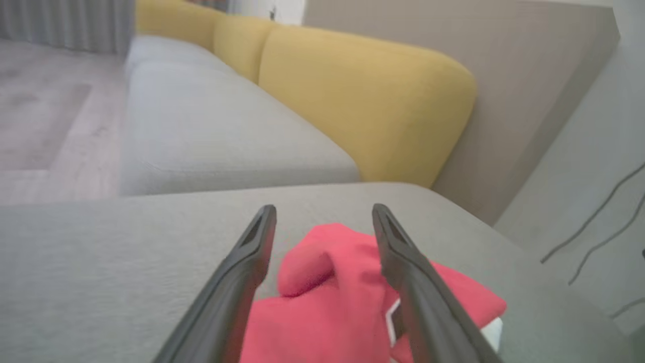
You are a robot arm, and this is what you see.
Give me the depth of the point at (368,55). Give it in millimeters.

around 766 millimeters

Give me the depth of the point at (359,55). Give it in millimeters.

around 794 millimeters

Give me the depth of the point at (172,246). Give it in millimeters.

around 238 millimeters

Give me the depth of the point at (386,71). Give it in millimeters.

around 702 millimeters

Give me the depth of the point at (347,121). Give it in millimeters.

around 823 millimeters

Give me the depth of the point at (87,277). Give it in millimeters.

around 188 millimeters

